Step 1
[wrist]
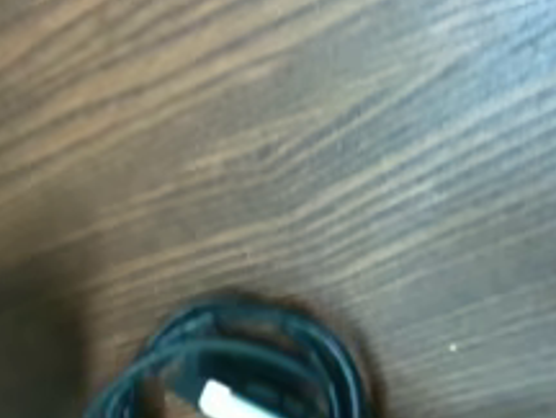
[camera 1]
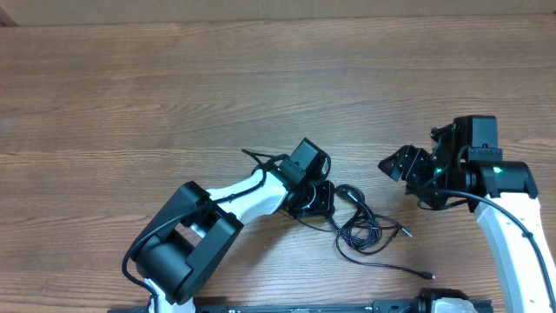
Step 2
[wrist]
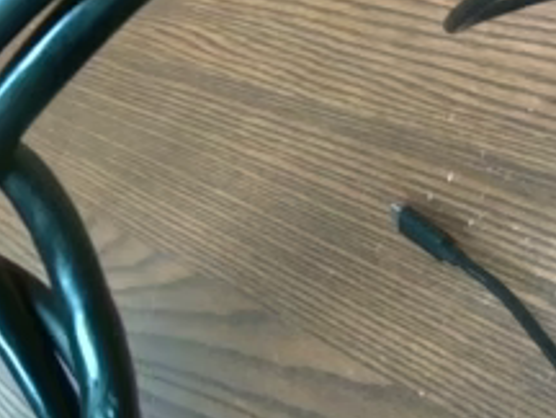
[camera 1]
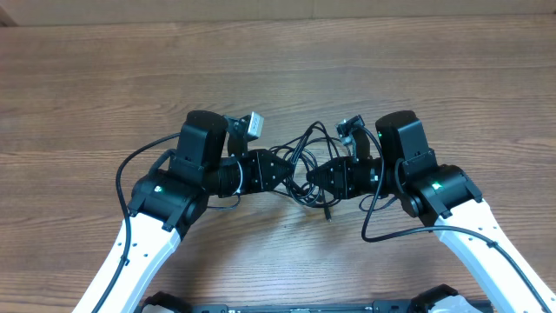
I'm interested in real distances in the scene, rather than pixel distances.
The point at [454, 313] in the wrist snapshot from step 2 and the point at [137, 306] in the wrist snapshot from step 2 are 178 mm apart.
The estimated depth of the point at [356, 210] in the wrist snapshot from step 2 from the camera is 346 mm.
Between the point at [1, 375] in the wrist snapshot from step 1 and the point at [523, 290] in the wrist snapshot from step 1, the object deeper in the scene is the point at [1, 375] in the wrist snapshot from step 1.
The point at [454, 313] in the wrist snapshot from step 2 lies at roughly 309 mm from the camera.
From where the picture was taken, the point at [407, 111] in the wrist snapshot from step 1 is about 220 mm away.
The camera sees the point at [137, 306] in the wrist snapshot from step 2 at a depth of 423 mm.
